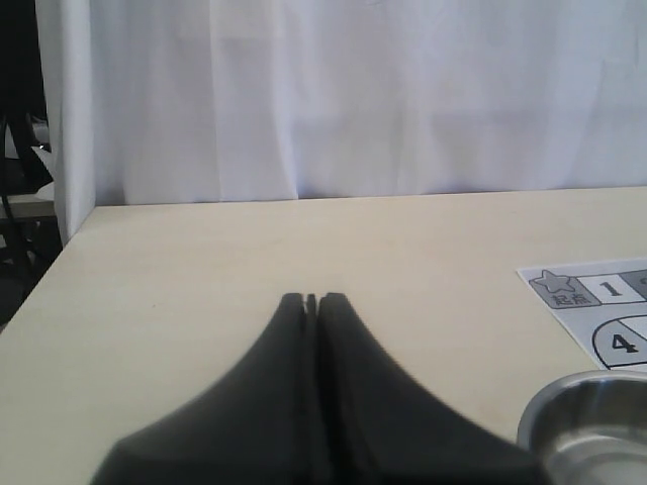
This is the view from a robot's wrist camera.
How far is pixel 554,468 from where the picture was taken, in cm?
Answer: 32.4 cm
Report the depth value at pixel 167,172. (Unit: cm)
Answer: 68.4 cm
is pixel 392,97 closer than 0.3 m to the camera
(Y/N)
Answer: N
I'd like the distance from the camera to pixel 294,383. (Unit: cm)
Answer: 7.7 cm
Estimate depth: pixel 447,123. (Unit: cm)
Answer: 67.7 cm
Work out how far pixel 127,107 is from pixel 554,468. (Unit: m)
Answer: 0.593 m
